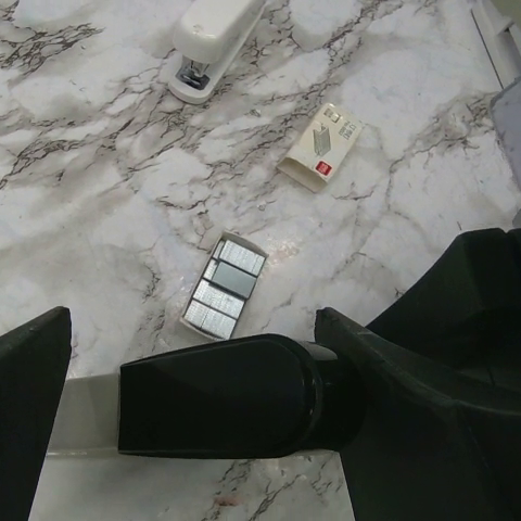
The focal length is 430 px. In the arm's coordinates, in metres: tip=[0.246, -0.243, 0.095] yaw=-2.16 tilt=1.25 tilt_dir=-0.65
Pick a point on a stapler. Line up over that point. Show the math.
Stapler: pixel (230, 407)
Spot straight below the gripper: (172, 356)
Offset right in the picture ≈ 0.003 m
Offset up in the picture ≈ -0.032 m
Picture right, in the arm's axes = (cos(yaw), sin(yaw)) = (cos(-2.16), sin(-2.16)) = (-0.556, -0.831)
Picture up, in the arm's axes = (-sin(yaw), cos(yaw)) = (0.831, -0.556)
Move = offset right × picture right + offset up × picture up = 0.003 × (-0.556, -0.831) + (-0.032) × (0.831, -0.556) = (-0.028, 0.015) m
Goal = tip + move = (0.246, -0.243) + (-0.028, 0.015) = (0.218, -0.228) m
Distance to move = √((-0.028)² + 0.015²) = 0.032 m
Lined up before the move (within 0.02 m)? 0.032 ≥ 0.02, so no
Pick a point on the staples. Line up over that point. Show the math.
Staples: pixel (225, 287)
Spot straight below the gripper: (172, 356)
Offset right in the picture ≈ 0.027 m
Offset up in the picture ≈ 0.036 m
Picture right, in the arm's axes = (cos(yaw), sin(yaw)) = (cos(-2.16), sin(-2.16)) = (-0.556, -0.831)
Picture up, in the arm's axes = (-sin(yaw), cos(yaw)) = (0.831, -0.556)
Move = offset right × picture right + offset up × picture up = 0.027 × (-0.556, -0.831) + 0.036 × (0.831, -0.556) = (0.015, -0.042) m
Goal = tip + move = (0.246, -0.243) + (0.015, -0.042) = (0.261, -0.285) m
Distance to move = √(0.015² + (-0.042)²) = 0.045 m
Lined up before the move (within 0.02 m)? 0.045 ≥ 0.02, so no
